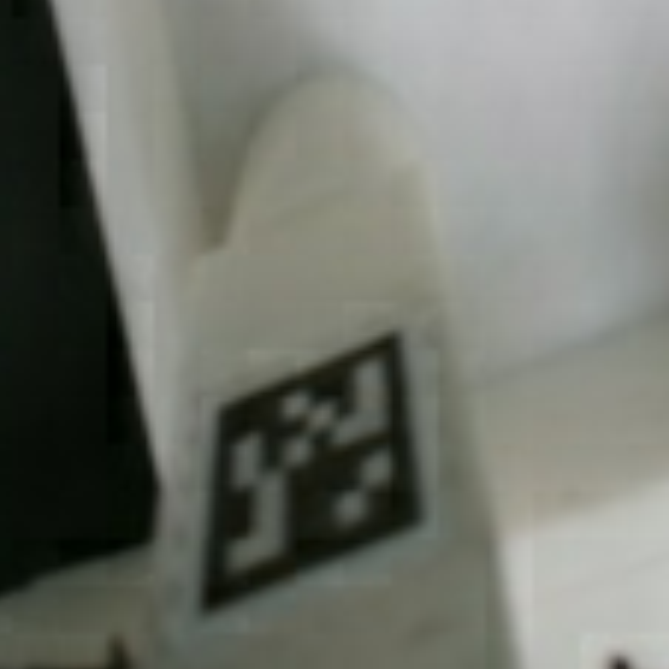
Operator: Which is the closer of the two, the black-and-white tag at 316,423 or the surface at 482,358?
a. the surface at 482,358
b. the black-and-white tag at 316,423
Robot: b
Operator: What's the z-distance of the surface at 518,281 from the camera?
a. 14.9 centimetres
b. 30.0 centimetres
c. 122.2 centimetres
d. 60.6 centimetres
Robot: a
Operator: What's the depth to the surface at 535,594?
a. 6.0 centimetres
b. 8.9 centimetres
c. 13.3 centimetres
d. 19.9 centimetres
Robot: c
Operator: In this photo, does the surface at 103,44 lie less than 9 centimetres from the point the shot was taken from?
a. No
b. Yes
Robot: a
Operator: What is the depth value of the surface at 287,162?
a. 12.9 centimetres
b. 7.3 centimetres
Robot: a
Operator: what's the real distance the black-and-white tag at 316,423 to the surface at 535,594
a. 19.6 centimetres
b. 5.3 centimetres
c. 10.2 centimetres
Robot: b
